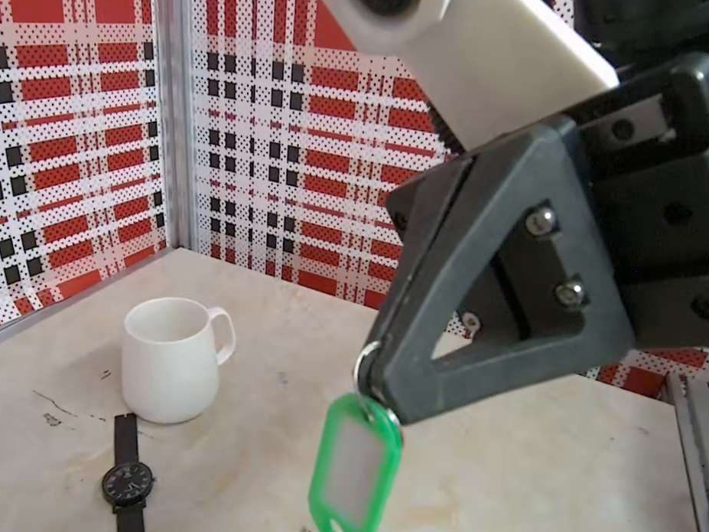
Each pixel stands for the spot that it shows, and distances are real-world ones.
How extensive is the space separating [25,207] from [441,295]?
2.149ft

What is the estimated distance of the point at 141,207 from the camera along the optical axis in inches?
31.19

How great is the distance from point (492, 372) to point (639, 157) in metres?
0.069

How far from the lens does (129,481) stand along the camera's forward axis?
39.7 centimetres

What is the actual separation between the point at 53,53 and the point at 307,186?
0.357 metres

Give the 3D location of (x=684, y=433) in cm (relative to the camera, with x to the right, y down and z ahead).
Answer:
(34.1, 16.8, 57.1)

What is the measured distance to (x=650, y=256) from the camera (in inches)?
6.09

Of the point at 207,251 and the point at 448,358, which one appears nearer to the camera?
the point at 448,358

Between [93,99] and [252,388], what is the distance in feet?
1.398

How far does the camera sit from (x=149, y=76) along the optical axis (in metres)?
0.749

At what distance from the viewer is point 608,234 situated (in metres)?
0.157

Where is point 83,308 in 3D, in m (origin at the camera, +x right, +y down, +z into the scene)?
(-0.350, 0.051, 0.629)

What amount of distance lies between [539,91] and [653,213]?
0.047 metres

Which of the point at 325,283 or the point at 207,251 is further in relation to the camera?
the point at 207,251

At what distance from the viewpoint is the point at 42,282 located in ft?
2.159

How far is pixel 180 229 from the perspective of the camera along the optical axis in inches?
34.02

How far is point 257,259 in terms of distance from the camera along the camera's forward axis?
84.9cm

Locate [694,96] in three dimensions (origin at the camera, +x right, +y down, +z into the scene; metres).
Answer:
(0.081, -0.037, 0.140)

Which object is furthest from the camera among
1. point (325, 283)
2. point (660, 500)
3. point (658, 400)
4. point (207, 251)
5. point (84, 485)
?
point (207, 251)

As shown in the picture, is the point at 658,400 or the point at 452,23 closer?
the point at 452,23

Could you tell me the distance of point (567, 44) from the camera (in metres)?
0.157

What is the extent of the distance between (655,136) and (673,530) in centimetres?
43.3

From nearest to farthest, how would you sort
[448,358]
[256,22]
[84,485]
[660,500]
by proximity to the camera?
[448,358] < [84,485] < [660,500] < [256,22]
